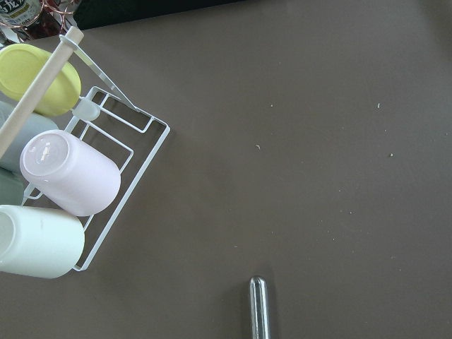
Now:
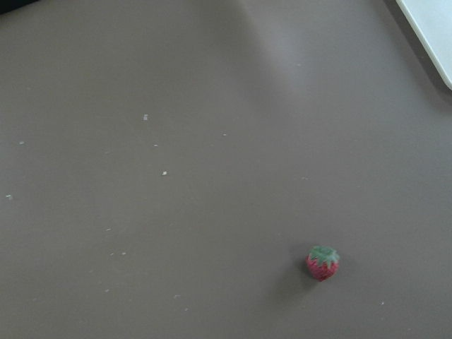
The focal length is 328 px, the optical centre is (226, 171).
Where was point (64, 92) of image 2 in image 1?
[311, 72]
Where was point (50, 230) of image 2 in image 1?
[289, 181]
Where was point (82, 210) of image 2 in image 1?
[318, 171]
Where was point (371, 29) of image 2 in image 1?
out of view
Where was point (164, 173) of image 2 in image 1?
[391, 155]
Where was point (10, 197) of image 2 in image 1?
[259, 147]
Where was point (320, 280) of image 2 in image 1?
out of view
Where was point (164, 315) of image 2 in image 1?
[380, 269]
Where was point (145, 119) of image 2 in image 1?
[378, 106]
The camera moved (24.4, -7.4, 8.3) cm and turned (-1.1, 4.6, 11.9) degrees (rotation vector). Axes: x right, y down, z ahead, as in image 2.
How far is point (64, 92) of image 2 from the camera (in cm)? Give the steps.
Match in image 1: (311, 72)
Lens distortion: small
Corrected for the turn = (311, 72) rotated by (1.1, -4.6, -11.9) degrees = (262, 54)
Parallax in x = 262 - 64 = 198 px
Pixels from centre = 262 - 226 = 36 px
Depth = (focal length · move right - pixels from centre · move ahead) / parallax = (328 · 24.4 - 36 · 8.3) / 198 = (8003.2 - 298.8) / 198 = 7704.4 / 198 = 38.9 cm
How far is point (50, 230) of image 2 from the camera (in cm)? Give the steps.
Match in image 1: (289, 181)
Lens distortion: small
Corrected for the turn = (289, 181) rotated by (1.1, -4.6, -11.9) degrees = (262, 164)
Parallax in x = 262 - 50 = 212 px
Pixels from centre = 262 - 226 = 36 px
Depth = (focal length · move right - pixels from centre · move ahead) / parallax = (328 · 24.4 - 36 · 8.3) / 212 = (8003.2 - 298.8) / 212 = 7704.4 / 212 = 36.3 cm
